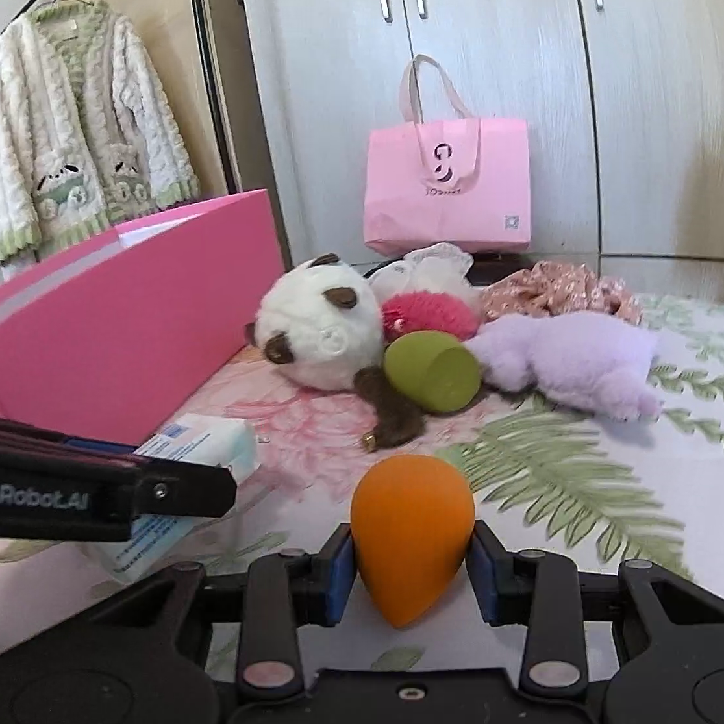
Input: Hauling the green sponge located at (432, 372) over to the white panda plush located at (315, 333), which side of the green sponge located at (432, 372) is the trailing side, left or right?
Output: right
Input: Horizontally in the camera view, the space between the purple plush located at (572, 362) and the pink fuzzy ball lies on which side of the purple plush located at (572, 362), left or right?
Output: left
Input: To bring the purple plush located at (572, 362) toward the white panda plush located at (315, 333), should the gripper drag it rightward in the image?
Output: no
